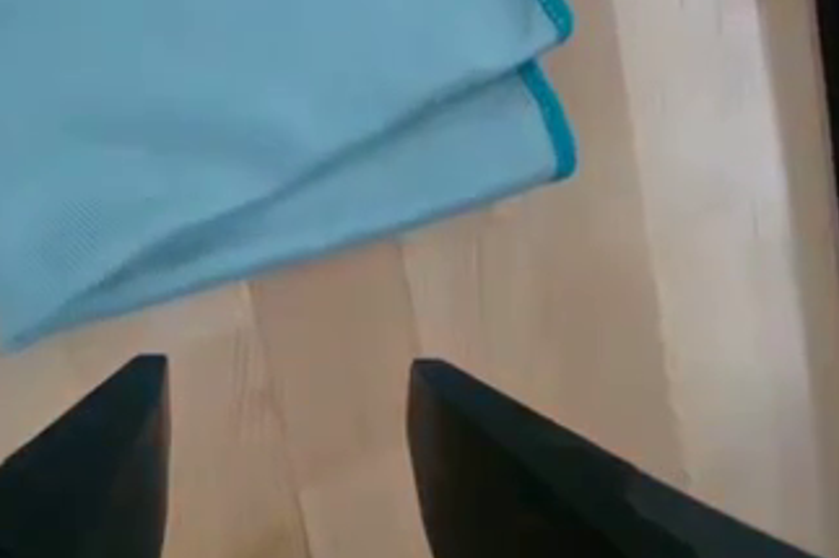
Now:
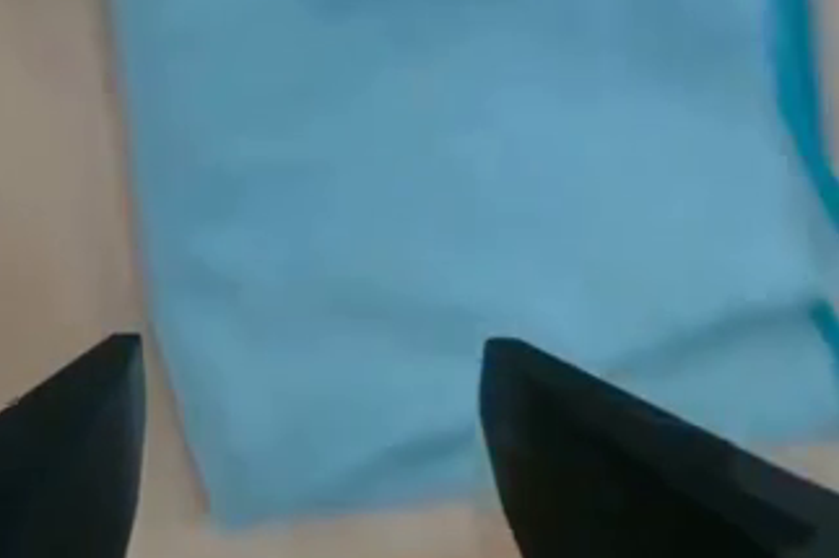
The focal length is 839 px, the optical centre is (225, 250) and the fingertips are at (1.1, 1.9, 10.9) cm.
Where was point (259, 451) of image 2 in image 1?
[24, 275]
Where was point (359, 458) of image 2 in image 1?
[122, 264]
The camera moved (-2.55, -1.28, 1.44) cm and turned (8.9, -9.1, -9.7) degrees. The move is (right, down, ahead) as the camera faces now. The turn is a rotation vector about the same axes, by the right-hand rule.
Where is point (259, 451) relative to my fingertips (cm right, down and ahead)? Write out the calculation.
Same point in image 1: (24, 275)
Lens distortion: small
With the camera's turn undone = (24, 275) rotated by (-8.9, 9.1, 9.7) degrees = (146, 381)
Parallax in x = 146 - 259 = -113 px
Pixels from centre = 146 - 225 = -79 px
Depth = (focal length × move right - pixels from centre × move ahead) / parallax = (839 × (-2.55) - (-79) × 1.44) / (-113) = (-2139.45 - (-113.76)) / (-113) = -2025.69 / (-113) = 17.9 cm
Right of the camera = (x - centre x) × depth / focal length = (259 - 225) × 17.9 / 839 = 0.7 cm
Down from the camera = (y - centre y) × depth / focal length = (451 - 250) × 17.9 / 839 = 4.3 cm
From the fingertips = (right, down, depth) - fingertips = (0.7, 4.3, 17.9) - (1.1, 1.9, 10.9) = (-0.4, 2.4, 7.0) cm
Is that point where the fingertips would close? no
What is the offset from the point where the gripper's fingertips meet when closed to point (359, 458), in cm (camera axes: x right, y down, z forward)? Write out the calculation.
Same point in image 1: (122, 264)
Lens distortion: small
With the camera's turn undone = (122, 264) rotated by (-8.9, 9.1, 9.7) degrees = (243, 388)
Parallax in x = 243 - 359 = -116 px
Pixels from centre = 243 - 225 = 18 px
Depth = (focal length × move right - pixels from centre × move ahead) / parallax = (839 × (-2.55) - 18 × 1.44) / (-116) = (-2139.45 - 25.92) / (-116) = -2165.37 / (-116) = 18.7 cm
Right of the camera = (x - centre x) × depth / focal length = (359 - 225) × 18.7 / 839 = 3.0 cm
Down from the camera = (y - centre y) × depth / focal length = (458 - 250) × 18.7 / 839 = 4.6 cm
From the fingertips = (right, down, depth) - fingertips = (3.0, 4.6, 18.7) - (1.1, 1.9, 10.9) = (1.9, 2.7, 7.8) cm
Is that point where the fingertips would close? no
